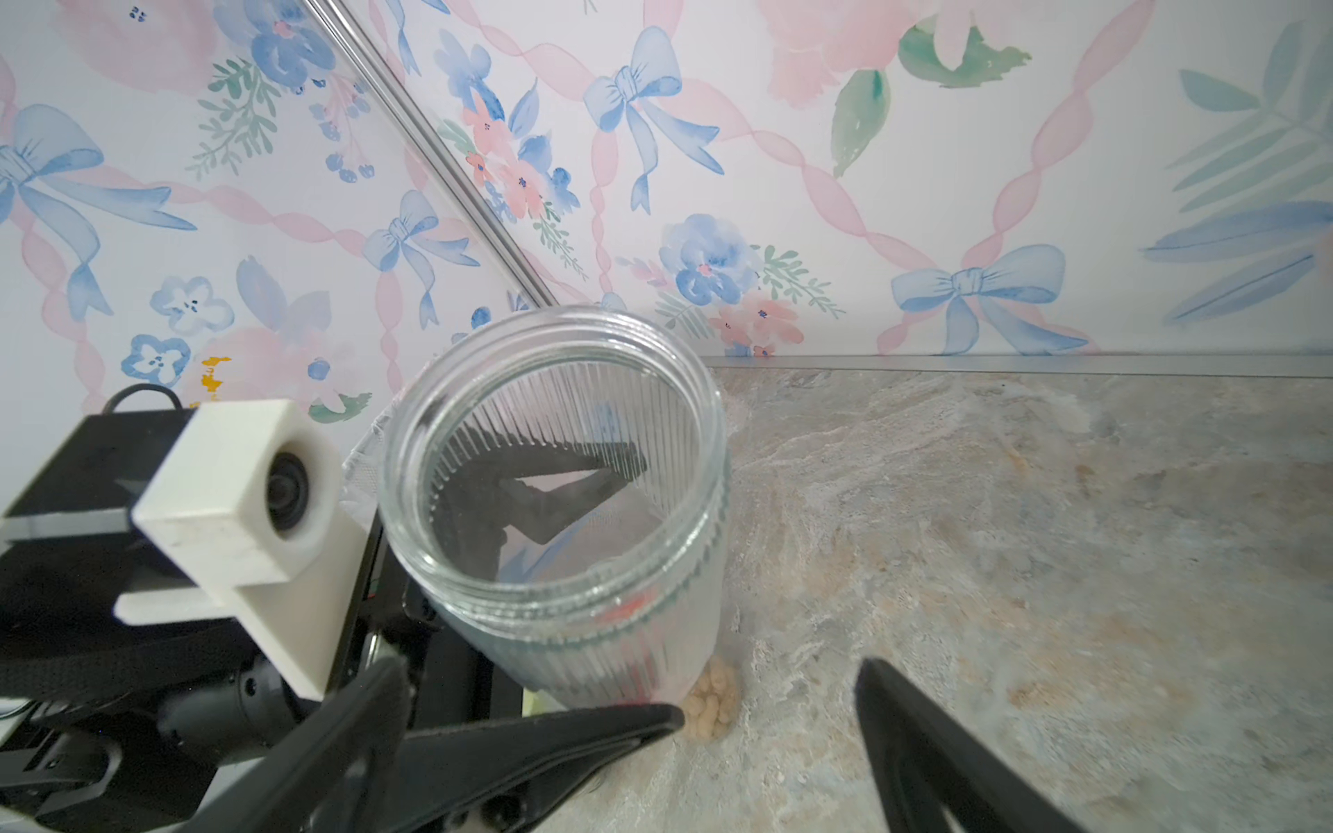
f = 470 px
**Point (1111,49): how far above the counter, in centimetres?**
24

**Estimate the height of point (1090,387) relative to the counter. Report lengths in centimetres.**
0

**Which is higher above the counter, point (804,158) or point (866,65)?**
point (866,65)

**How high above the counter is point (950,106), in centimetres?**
24

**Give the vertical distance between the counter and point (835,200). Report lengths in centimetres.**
18

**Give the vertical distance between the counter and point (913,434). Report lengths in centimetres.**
0

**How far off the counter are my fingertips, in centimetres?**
34

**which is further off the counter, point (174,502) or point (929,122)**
point (174,502)

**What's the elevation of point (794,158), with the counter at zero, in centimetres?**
24

